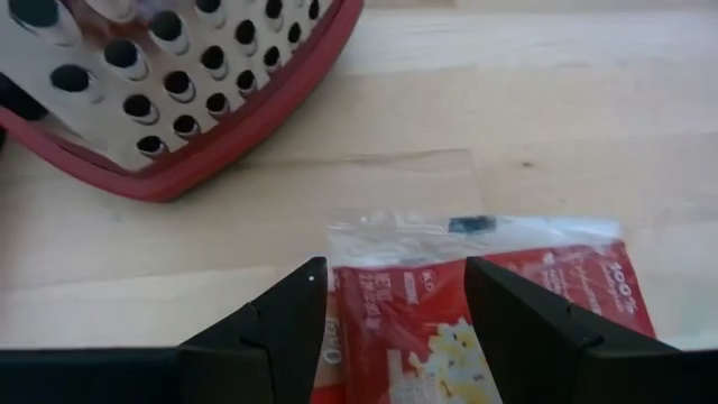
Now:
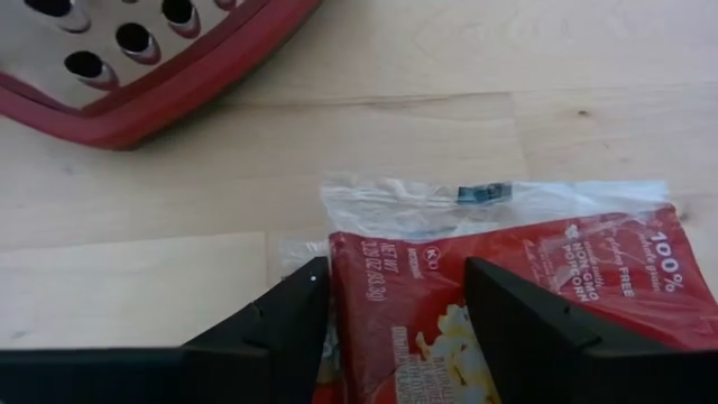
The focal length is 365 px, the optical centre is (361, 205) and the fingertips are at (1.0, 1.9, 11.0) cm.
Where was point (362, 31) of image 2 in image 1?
[351, 103]
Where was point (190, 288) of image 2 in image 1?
[212, 314]
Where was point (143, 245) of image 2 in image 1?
[175, 278]
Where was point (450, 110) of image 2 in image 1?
[421, 164]
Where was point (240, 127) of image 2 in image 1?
[254, 182]
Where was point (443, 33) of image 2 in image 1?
[415, 103]
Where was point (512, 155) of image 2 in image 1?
[472, 199]
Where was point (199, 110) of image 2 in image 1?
[222, 169]
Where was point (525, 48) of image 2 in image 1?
[480, 114]
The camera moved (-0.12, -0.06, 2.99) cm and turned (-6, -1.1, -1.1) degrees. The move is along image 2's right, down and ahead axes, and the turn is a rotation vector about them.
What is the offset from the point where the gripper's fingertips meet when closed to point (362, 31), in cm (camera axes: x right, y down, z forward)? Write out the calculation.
Match in image 1: (351, 103)
Lens distortion: small
With the camera's turn undone = (351, 103) rotated by (6, 1.1, 1.1) degrees = (360, 60)
Disparity in y = 60 - 31 = 29 px
Pixels from centre = 60 - 205 = -145 px
Depth = (focal length * move down - pixels from centre * move ahead) / disparity = (365 * (-0.06) - (-145) * 2.99) / 29 = (-21.9 - (-433.55)) / 29 = 411.65 / 29 = 14.2 cm
Right of the camera = (x - centre x) * depth / focal length = (362 - 361) * 14.2 / 365 = 0.0 cm
Down from the camera = (y - centre y) * depth / focal length = (31 - 205) * 14.2 / 365 = -6.8 cm
From the fingertips = (right, down, depth) - fingertips = (0.0, -6.8, 14.2) - (1.0, 1.9, 11.0) = (-1.0, -8.7, 3.2) cm
Is that point where the fingertips would close? no
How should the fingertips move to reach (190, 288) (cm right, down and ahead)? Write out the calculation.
Match in image 1: (212, 314)
Lens distortion: small
With the camera's turn undone = (212, 314) rotated by (6, 1.1, 1.1) degrees = (222, 270)
Disparity in x = 222 - 190 = 32 px
Pixels from centre = 222 - 361 = -139 px
Depth = (focal length * move right - pixels from centre * move ahead) / disparity = (365 * (-0.12) - (-139) * 2.99) / 32 = (-43.8 - (-415.61)) / 32 = 371.81 / 32 = 11.6 cm
Right of the camera = (x - centre x) * depth / focal length = (190 - 361) * 11.6 / 365 = -5.4 cm
Down from the camera = (y - centre y) * depth / focal length = (288 - 205) * 11.6 / 365 = 2.6 cm
From the fingertips = (right, down, depth) - fingertips = (-5.4, 2.6, 11.6) - (1.0, 1.9, 11.0) = (-6.4, 0.7, 0.6) cm
Is that point where the fingertips would close? no
